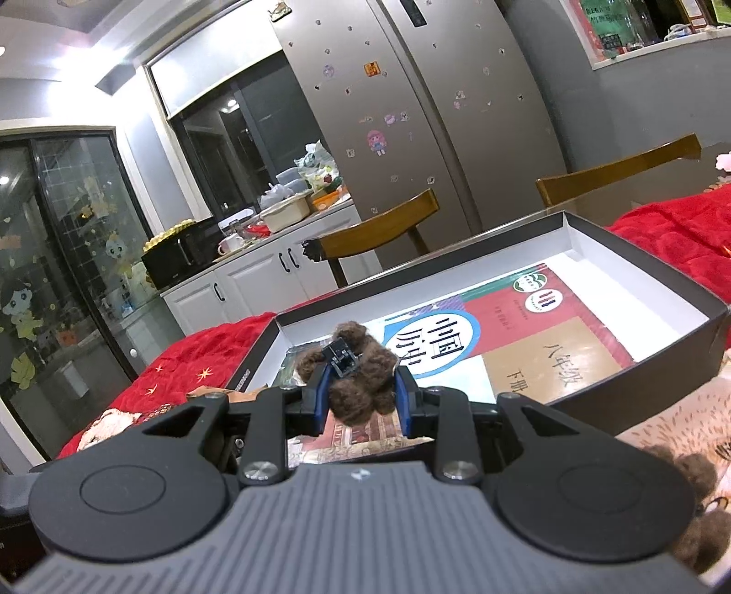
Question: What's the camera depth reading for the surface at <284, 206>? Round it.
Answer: Maybe 6 feet.

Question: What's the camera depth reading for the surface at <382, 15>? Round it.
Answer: Maybe 3 feet.

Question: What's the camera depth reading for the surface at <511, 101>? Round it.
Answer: Maybe 4 feet.

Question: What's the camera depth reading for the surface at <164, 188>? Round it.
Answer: Maybe 7 feet.

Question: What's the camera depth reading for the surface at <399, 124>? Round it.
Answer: Maybe 4 feet.

